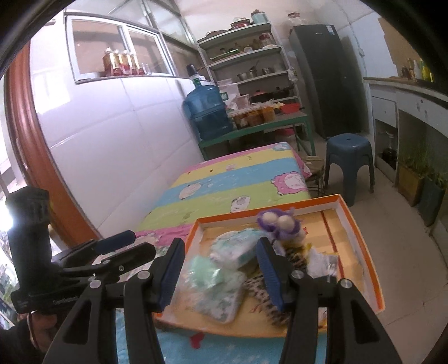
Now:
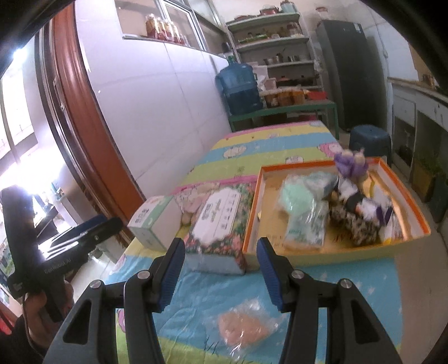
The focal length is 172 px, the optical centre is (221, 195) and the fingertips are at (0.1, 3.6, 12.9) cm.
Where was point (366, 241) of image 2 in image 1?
[279, 323]
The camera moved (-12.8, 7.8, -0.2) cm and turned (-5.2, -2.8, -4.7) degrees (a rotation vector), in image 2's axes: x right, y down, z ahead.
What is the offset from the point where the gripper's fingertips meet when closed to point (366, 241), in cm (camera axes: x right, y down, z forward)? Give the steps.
In image 1: (279, 323)
Lens distortion: too large to triangulate
Depth by eye ≈ 16.8 cm
Right of the camera ≈ 20.0 cm
Down from the camera ≈ 6.3 cm
From the fingertips = (right, down, depth) - fingertips = (20.0, 6.3, 16.8) - (0.1, 3.6, 12.9) = (19.9, 2.7, 3.9) cm
Would closing now pinch that exact spot? no
